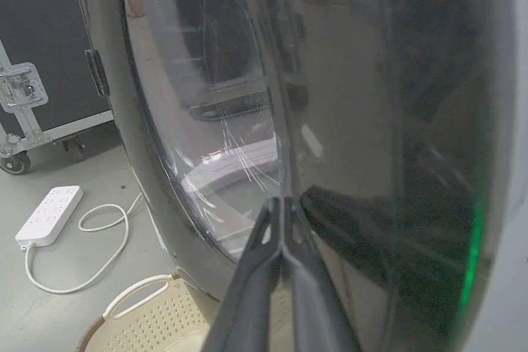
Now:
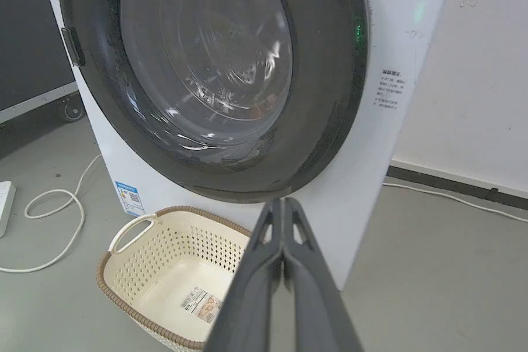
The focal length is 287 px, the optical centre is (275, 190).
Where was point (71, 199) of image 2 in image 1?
[122, 218]
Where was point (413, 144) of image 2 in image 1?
out of view
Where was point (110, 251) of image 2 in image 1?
[104, 316]
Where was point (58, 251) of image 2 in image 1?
[89, 276]
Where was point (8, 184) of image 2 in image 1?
[76, 189]
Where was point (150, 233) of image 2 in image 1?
[162, 297]
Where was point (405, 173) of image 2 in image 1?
out of view
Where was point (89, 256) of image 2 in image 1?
[112, 291]
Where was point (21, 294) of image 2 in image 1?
[38, 318]
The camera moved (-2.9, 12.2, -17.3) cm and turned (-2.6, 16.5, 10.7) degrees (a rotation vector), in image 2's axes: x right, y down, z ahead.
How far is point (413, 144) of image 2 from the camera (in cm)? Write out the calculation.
Match in image 1: out of view, so can't triangulate
Depth by eye ≈ 91.8 cm
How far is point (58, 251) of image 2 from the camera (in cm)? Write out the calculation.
Match in image 1: (89, 276)
Lens distortion: too large to triangulate
Depth by eye ≈ 71.2 cm
